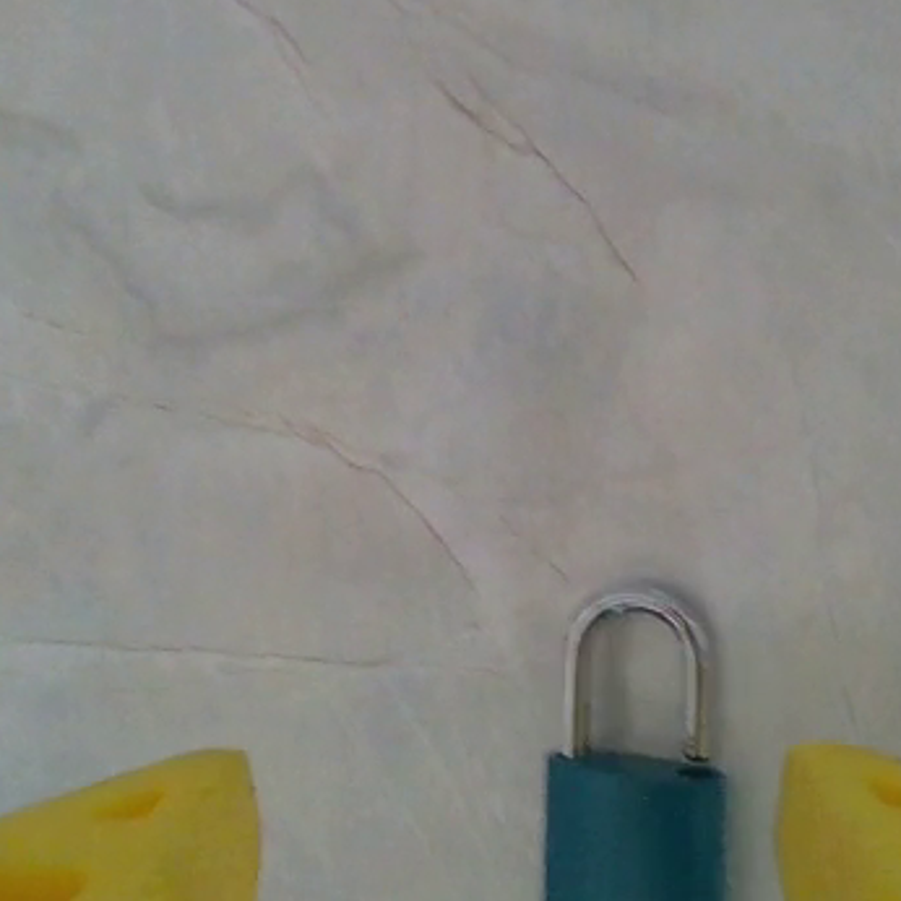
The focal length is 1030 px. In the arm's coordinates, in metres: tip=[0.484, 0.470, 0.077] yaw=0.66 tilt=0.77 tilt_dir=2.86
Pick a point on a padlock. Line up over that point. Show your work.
Padlock: at (636, 855)
Going straight down, the gripper lands at: (712, 717)
Error right in the image ≈ -0.007 m
Error up in the image ≈ -0.016 m
Image right, in the arm's axes = (cos(yaw), sin(yaw)) = (cos(0.66), sin(0.66)) = (0.790, 0.613)
Image up, in the arm's axes = (-sin(yaw), cos(yaw)) = (-0.613, 0.790)
Move = error right × image right + error up × image up = -0.007 × (0.790, 0.613) + (-0.016) × (-0.613, 0.790) = (0.004, -0.017) m
New position = tip + move = (0.484, 0.470) + (0.004, -0.017) = (0.488, 0.453) m
Distance to move = √(0.004² + (-0.017)²) = 0.017 m
Lined up already (within 0.02 m)? 0.017 < 0.02, so yes
